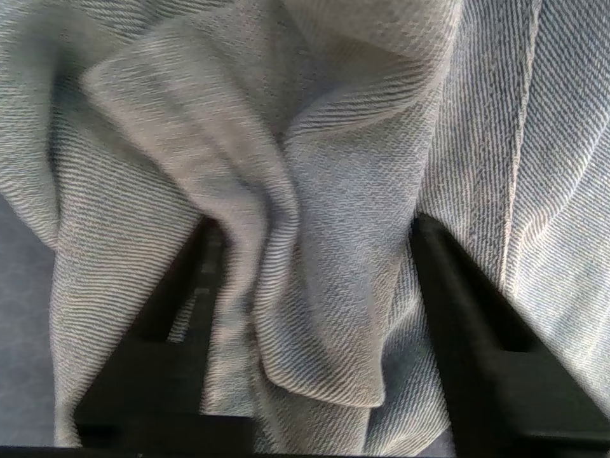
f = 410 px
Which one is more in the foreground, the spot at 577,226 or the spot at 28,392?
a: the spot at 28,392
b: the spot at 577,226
a
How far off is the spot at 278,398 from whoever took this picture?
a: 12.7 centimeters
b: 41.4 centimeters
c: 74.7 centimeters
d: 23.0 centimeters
a
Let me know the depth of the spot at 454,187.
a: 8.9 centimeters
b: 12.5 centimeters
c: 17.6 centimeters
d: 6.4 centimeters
b
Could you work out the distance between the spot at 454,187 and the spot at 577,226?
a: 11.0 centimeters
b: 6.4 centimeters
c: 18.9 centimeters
b
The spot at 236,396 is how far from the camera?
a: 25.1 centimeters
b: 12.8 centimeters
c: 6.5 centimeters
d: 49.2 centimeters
b
